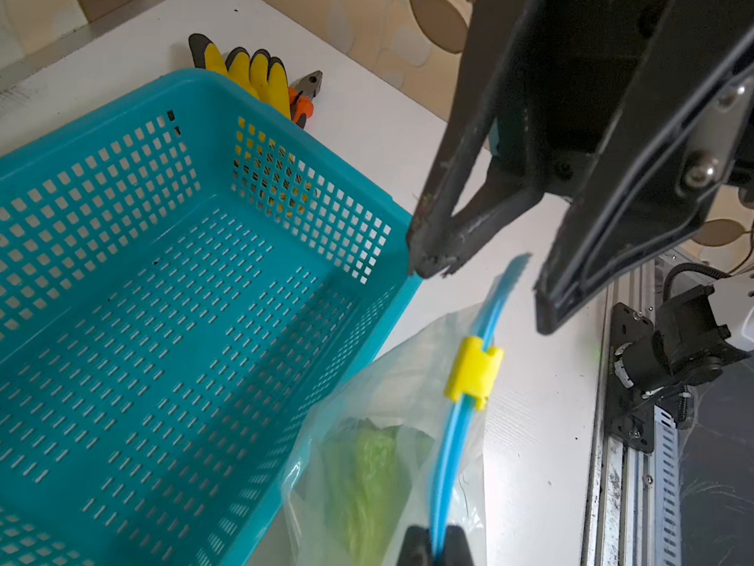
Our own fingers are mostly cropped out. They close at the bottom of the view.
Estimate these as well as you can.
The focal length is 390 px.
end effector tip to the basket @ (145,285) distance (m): 0.372
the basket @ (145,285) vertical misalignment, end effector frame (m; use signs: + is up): -0.038
